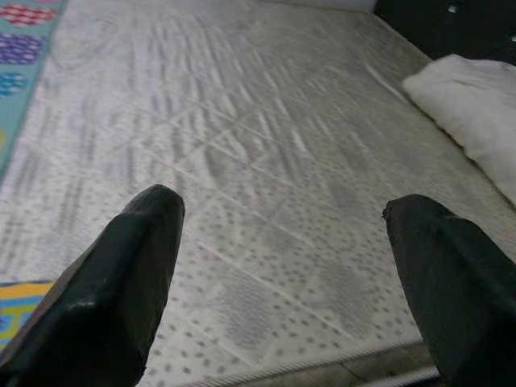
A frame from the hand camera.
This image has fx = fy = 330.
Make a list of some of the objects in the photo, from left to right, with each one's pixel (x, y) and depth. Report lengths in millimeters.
1. colorful patterned mat: [18, 301]; 376 mm
2. colorful patterned mat: [27, 27]; 812 mm
3. white pillow: [474, 101]; 800 mm

